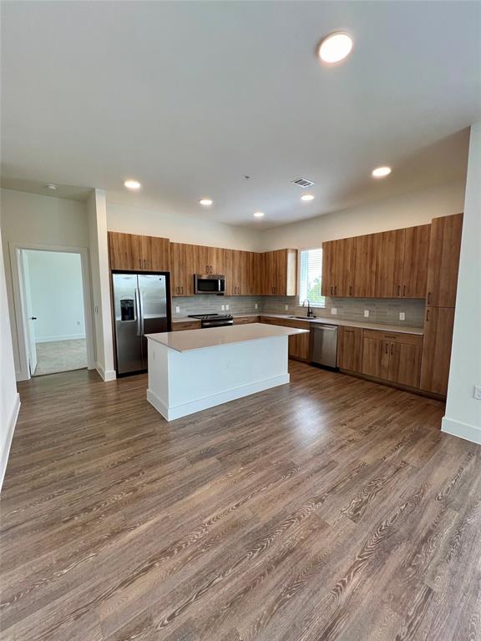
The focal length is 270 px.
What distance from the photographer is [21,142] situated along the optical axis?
274cm

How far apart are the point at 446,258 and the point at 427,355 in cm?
127

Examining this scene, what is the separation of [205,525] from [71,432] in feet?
6.36

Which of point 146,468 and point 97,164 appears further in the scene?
point 97,164

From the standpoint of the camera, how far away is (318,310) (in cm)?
584

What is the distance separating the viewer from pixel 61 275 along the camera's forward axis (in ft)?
26.1

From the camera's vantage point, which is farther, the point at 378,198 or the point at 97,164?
the point at 378,198

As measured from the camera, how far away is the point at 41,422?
3.06m

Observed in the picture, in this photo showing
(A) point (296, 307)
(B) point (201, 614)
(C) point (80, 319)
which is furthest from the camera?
(C) point (80, 319)

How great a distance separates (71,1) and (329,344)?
4826mm

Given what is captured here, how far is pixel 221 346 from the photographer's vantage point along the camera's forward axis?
341cm

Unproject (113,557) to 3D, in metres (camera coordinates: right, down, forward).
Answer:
(-0.73, 1.36, 1.54)

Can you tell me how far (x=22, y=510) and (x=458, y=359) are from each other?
3950 millimetres

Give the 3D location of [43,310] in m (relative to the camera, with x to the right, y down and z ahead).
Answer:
(-5.71, -0.30, 7.73)

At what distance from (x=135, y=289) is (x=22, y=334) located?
1.91m

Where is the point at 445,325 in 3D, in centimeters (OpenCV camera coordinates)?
(260, 6, 338)

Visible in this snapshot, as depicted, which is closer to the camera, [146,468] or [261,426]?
[146,468]

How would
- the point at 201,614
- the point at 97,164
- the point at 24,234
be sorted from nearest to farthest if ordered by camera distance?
the point at 201,614 < the point at 97,164 < the point at 24,234

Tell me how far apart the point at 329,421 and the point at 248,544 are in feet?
5.82

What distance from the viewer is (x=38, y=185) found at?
3924 mm

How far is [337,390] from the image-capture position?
4.03 m

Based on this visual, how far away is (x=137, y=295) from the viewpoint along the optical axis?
4676mm

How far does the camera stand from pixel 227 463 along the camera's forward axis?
7.72 ft
